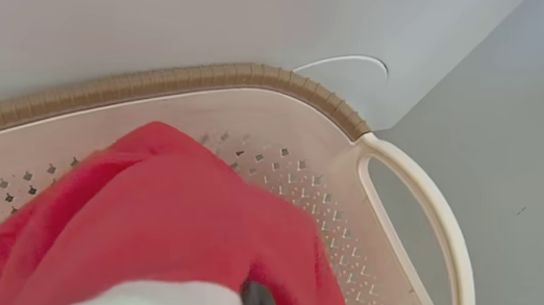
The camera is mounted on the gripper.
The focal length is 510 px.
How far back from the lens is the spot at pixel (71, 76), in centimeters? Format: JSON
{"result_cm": 24.2}

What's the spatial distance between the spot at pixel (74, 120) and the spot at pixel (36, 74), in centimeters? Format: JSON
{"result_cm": 2.7}

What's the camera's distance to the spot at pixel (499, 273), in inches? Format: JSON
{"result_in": 16.9}

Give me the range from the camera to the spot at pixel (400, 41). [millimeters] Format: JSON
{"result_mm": 325}

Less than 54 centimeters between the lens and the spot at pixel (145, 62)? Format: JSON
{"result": true}

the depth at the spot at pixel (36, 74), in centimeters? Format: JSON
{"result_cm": 23.0}

